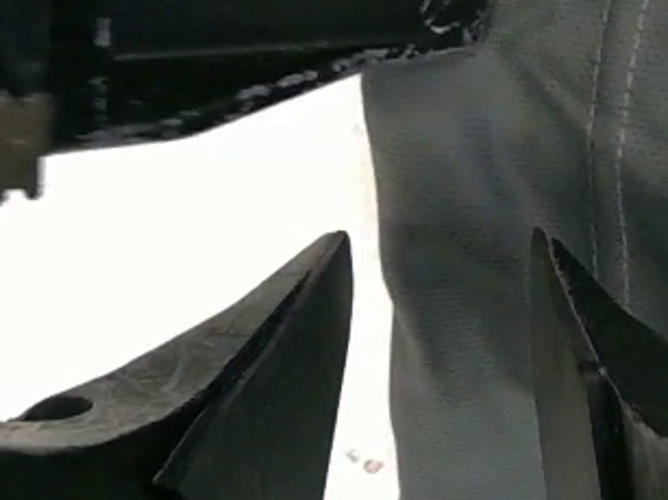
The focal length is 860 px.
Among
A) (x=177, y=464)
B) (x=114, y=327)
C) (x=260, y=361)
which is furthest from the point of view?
(x=114, y=327)

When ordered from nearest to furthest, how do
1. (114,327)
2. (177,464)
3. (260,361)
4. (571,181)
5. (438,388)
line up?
(177,464), (260,361), (571,181), (438,388), (114,327)

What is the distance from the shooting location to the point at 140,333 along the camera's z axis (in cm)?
21.9

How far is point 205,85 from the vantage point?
101 mm

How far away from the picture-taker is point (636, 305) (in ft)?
0.523

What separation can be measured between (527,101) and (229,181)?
7.2 centimetres

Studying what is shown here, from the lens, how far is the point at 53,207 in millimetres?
213

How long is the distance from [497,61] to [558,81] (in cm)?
1.2

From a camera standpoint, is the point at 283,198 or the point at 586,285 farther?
the point at 283,198

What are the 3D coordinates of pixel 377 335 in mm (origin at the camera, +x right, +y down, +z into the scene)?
(10, 19, 198)

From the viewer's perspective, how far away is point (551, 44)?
0.150m

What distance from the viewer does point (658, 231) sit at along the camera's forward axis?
0.489ft

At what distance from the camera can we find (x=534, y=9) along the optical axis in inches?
5.92

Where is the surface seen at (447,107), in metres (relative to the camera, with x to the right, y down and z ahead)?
(0.022, -0.027, 0.161)

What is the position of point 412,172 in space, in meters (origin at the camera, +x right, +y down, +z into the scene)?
(0.015, -0.015, 0.166)

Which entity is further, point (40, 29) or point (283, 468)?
point (283, 468)

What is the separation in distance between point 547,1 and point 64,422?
0.364 feet

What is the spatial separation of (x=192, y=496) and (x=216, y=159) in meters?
0.127

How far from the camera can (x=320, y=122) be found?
0.182 m

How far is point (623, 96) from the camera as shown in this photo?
0.471ft

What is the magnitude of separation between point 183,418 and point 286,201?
11.6cm

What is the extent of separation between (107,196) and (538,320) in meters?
0.114

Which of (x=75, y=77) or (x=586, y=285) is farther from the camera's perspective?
(x=586, y=285)
